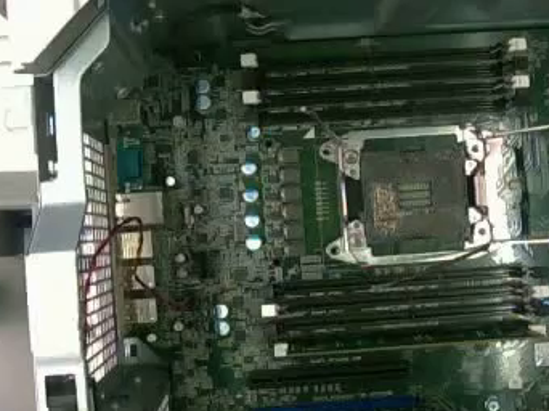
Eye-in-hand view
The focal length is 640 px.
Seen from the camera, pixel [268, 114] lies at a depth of 35.7cm.
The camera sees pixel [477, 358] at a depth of 35.7cm.
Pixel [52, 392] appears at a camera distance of 20.3cm.
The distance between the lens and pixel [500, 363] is 35.8cm.
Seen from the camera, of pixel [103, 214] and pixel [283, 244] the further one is pixel [283, 244].
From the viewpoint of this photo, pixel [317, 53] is 36.2cm away.
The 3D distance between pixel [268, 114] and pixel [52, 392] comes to 20.1cm.
